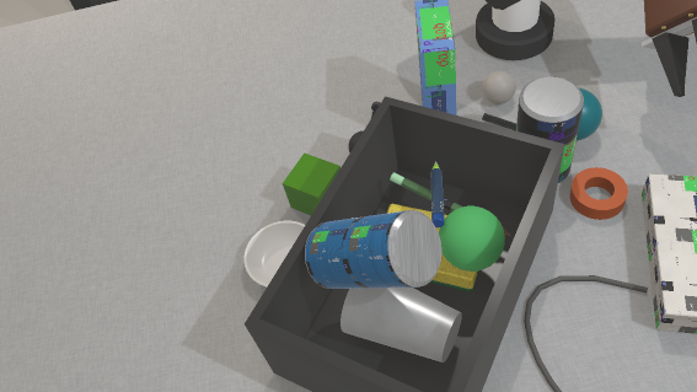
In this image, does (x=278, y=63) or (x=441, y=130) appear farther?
(x=278, y=63)

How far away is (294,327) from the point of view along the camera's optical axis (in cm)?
68.7

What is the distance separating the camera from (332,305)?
736 mm

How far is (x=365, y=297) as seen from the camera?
658 mm

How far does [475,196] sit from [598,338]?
0.685 ft

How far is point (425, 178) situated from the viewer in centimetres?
81.8

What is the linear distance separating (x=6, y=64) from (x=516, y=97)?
80.7cm

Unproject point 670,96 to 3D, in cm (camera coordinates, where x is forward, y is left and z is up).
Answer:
(84.4, -40.5, 12.5)

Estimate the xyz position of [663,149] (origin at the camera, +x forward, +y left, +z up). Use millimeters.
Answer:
(799, -373, 56)

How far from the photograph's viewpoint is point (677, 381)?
0.644 metres

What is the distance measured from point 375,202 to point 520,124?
0.188m

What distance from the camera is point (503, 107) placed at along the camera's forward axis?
2.858 ft

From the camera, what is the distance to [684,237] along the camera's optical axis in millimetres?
687

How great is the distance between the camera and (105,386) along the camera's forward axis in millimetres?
720

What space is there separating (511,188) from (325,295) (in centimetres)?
24.1
